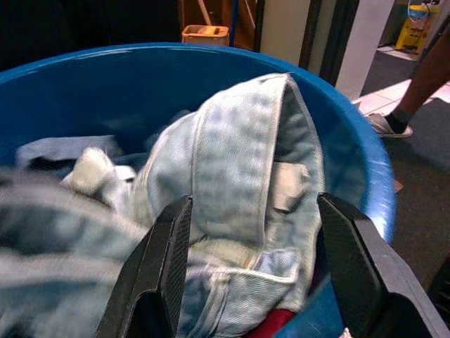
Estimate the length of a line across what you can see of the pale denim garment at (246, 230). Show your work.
Physical span ~ 14.0 cm
Endpoints: (200, 107), (275, 306)
Span in pixels = sqrt((275 - 200)**2 + (306 - 107)**2) = 213 px
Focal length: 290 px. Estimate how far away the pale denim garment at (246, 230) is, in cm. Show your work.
Depth = focal length * physical span / span in pixels = 290 * 14.0 / 213 = 19.1 cm
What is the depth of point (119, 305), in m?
0.066
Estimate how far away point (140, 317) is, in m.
0.067
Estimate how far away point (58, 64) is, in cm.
26.2
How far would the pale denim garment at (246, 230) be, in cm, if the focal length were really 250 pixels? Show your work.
Depth = focal length * physical span / span in pixels = 250 * 14.0 / 213 = 16.4 cm
